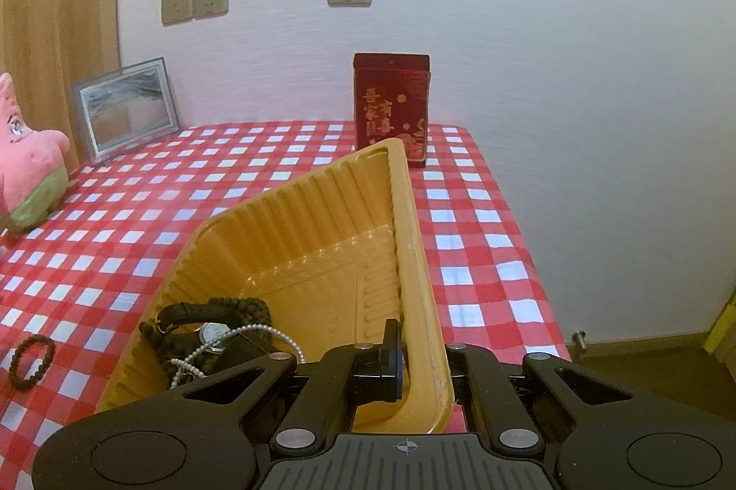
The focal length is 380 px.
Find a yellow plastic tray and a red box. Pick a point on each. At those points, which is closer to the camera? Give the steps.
Yellow plastic tray: at (329, 247), depth: about 30.2 cm
Red box: at (391, 84), depth: about 48.5 cm
Comparison: 30.2 < 48.5
Closer: yellow plastic tray
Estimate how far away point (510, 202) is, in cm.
85.1
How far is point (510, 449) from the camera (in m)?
0.054
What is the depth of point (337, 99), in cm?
72.1
